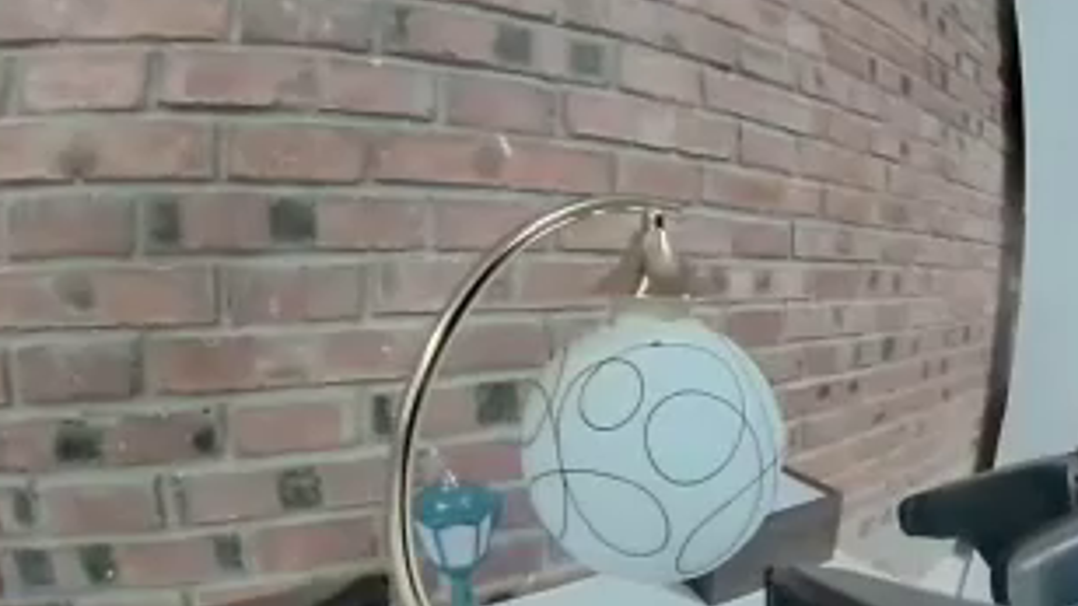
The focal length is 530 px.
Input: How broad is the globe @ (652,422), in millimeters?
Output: 116 mm
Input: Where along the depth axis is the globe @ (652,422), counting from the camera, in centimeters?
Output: 21.0 cm
